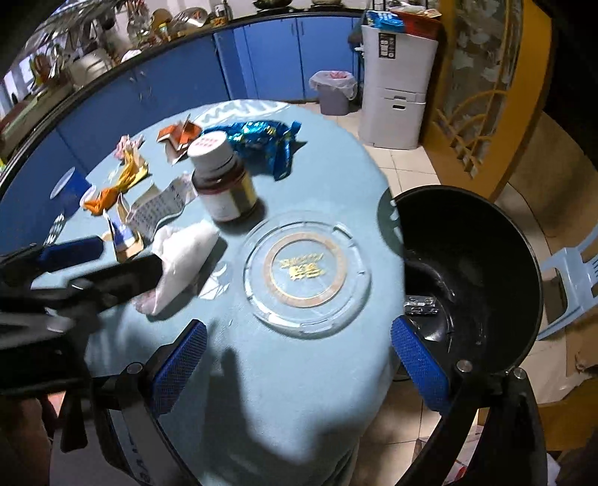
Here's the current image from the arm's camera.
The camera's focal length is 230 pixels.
Measure the straight-line distance from the white cabinet at 396,82 to the black bin at 471,276.
A. 23 inches B. 7 inches C. 41 inches D. 13 inches
=> C
Is the separation between point 249,148 and the camera under 4 inches?
A. Yes B. No
=> B
Going by depth from the camera, is the lined grey bin at 333,91 the nearer one relative to the white cabinet at 396,82?
A. Yes B. No
=> B
Taking 5.4 inches as the threshold, is the black bin at 471,276 beyond it from the camera?
A. Yes B. No
=> A
Where along the depth axis is point 284,283, counting from the camera?
A. 3 inches B. 12 inches C. 1 inch D. 6 inches
=> D
Between point 431,155 and point 452,313, which is nearer the lens?
A. point 452,313 B. point 431,155
=> A
hey which is further back, point 325,108 or point 225,193
A. point 325,108 B. point 225,193
=> A
What's the distance to point 216,407 from the camera position?
A. 3 inches B. 4 inches C. 7 inches
=> B
